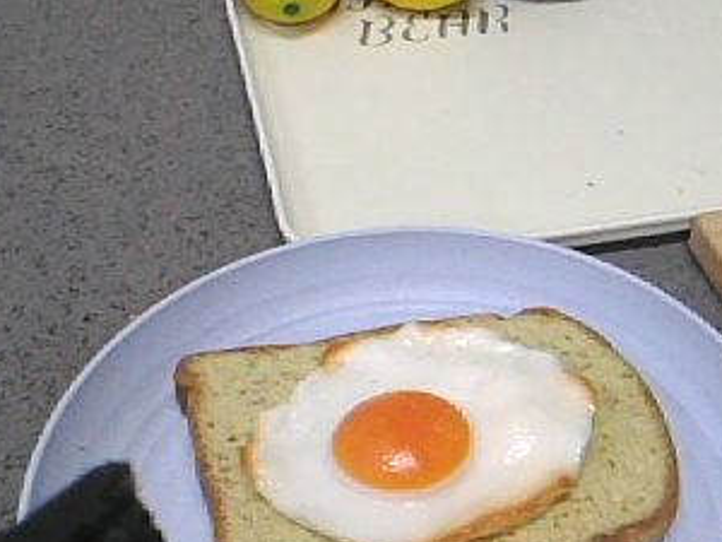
The sandwich at [427, 492] from the blue plate at [160, 420], distance, in inches? Answer: 3.8
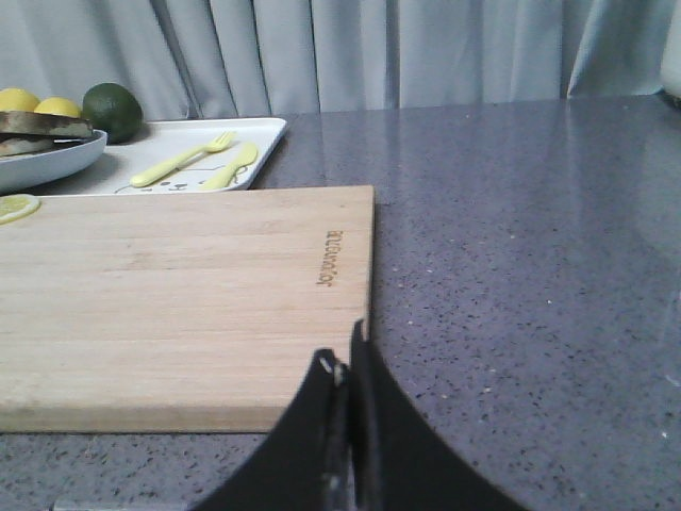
The yellow fork at [185, 160] from the cutting board at [181, 299], distance, in inches? Answer: 11.5
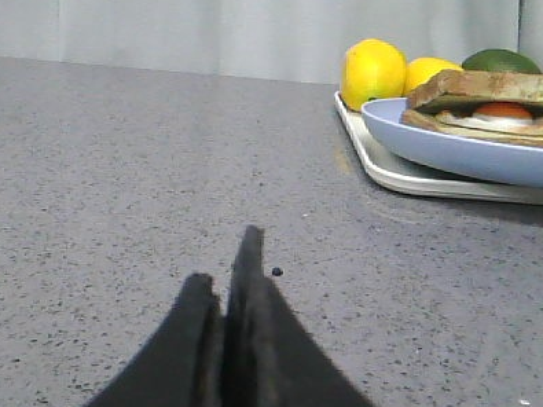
The spot at [200, 334] from the plate at [510, 153], distance, in inches? Answer: 14.1
